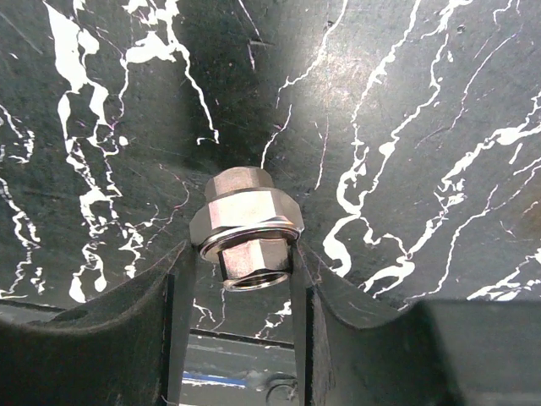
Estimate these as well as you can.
Say the depth of the spot at pixel (500, 162). No need to be exact. 18 cm
Say the depth of the silver hex fitting seen at (247, 222). No need to be exact. 12 cm
Say the depth of the spot at pixel (57, 256). No need to be exact. 21 cm
Say the depth of the spot at pixel (163, 294). No need to be exact. 9 cm
Say the depth of the spot at pixel (231, 319). No need to be exact. 26 cm
Say the depth of the spot at pixel (446, 230). No need to be exact. 21 cm
Given the spot at pixel (418, 236) and the spot at pixel (402, 149), return the one closer to the camera. The spot at pixel (402, 149)
